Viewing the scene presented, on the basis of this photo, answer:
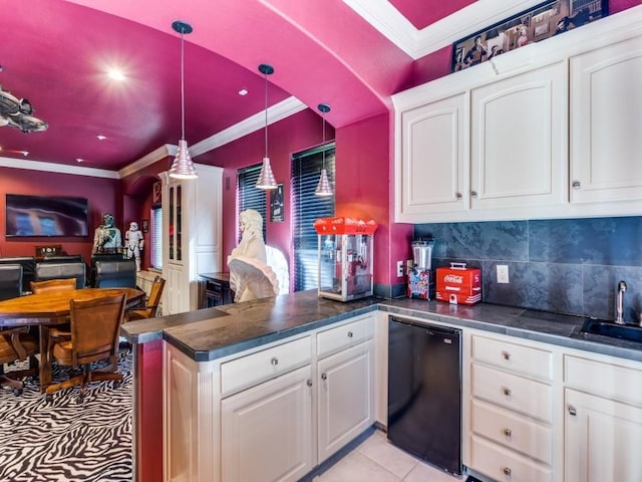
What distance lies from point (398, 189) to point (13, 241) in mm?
8063

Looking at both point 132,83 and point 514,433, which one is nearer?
point 514,433

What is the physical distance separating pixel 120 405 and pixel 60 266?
2747mm

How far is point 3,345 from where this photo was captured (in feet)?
9.12

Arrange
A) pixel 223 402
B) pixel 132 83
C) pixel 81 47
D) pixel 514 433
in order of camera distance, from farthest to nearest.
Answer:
pixel 132 83 → pixel 81 47 → pixel 514 433 → pixel 223 402

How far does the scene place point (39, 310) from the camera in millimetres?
2602

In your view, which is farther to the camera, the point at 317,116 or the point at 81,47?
the point at 317,116

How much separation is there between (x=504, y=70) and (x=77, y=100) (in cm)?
424

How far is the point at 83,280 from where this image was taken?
4.56 m

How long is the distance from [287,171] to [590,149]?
2.74 metres

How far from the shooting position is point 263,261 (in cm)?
293

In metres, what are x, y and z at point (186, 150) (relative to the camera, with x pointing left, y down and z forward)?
(0.83, -0.56, 1.92)

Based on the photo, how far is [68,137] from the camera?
193 inches

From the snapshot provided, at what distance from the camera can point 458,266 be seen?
2.27m

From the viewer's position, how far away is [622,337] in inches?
60.8

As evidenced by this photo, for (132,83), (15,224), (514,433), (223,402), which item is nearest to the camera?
(223,402)

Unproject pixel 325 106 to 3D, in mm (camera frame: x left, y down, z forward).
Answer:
(-36, -1057, 2473)

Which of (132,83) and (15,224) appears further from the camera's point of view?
(15,224)

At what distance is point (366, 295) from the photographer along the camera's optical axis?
2.39m

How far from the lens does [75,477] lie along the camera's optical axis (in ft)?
6.01

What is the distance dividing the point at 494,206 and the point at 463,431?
52.2 inches

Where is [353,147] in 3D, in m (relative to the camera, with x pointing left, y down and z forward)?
(-0.27, -0.78, 2.60)

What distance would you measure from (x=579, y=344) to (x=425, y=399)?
873 mm
